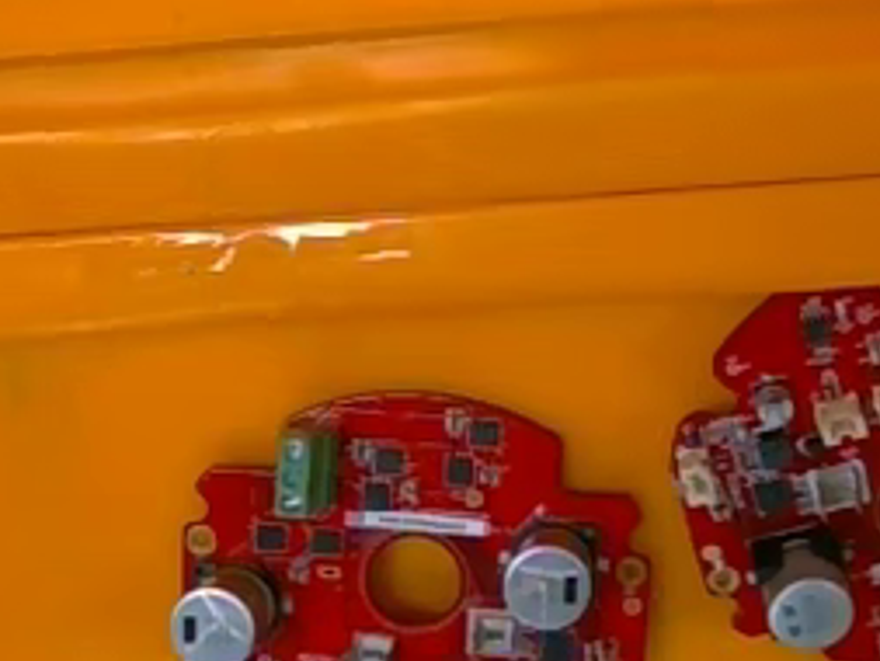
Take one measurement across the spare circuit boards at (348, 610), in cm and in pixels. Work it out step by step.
Physical span ~ 8.7 cm
Endpoints: (183, 599), (645, 632)
Span in pixels = sqrt((645 - 183)**2 + (632 - 599)**2) = 463 px
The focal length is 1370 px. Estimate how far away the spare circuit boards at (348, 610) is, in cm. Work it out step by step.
Depth = focal length * physical span / span in pixels = 1370 * 8.7 / 463 = 25.7 cm
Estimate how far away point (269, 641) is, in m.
0.27
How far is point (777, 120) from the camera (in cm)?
18.2
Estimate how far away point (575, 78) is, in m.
0.19
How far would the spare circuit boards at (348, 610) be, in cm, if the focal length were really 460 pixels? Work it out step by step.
Depth = focal length * physical span / span in pixels = 460 * 8.7 / 463 = 8.6 cm
